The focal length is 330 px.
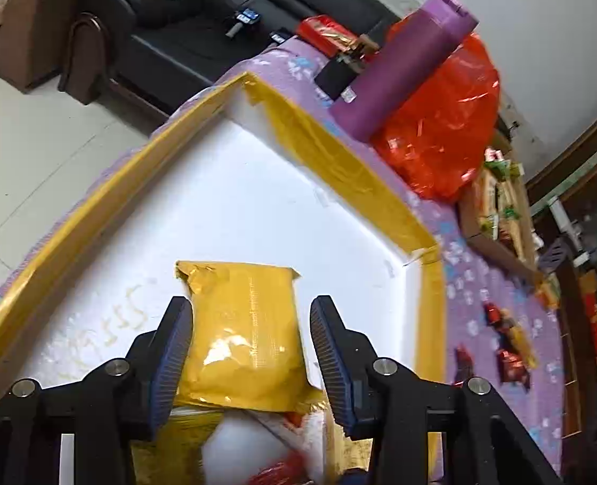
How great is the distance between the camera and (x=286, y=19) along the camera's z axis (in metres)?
1.136

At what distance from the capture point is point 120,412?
6.1cm

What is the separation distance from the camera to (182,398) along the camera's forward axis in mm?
110

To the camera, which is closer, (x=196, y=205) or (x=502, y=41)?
(x=196, y=205)

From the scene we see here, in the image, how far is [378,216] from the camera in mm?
278

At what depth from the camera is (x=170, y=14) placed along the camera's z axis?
2.854 ft

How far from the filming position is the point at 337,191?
26.9 cm

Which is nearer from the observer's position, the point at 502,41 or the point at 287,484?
the point at 287,484

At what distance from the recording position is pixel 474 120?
359mm

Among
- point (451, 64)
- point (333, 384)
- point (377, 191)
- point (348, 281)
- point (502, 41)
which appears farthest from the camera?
point (502, 41)

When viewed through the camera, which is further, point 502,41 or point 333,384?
point 502,41

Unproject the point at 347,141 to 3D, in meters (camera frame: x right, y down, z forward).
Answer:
(0.057, -0.112, 0.355)

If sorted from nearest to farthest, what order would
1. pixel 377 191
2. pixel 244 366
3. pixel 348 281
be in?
pixel 244 366 → pixel 348 281 → pixel 377 191

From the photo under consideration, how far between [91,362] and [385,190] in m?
0.237

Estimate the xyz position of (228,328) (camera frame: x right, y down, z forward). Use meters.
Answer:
(-0.027, 0.035, 0.128)

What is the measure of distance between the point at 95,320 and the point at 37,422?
3.01 inches

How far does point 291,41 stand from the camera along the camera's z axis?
1.470 ft

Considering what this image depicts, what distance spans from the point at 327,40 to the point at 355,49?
0.091m

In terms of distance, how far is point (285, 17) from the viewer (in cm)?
113.3

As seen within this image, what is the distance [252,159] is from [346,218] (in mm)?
92

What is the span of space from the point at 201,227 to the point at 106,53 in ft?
3.516

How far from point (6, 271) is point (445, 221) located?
1.014 metres

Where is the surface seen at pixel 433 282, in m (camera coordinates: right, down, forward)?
(0.116, 0.035, 0.263)
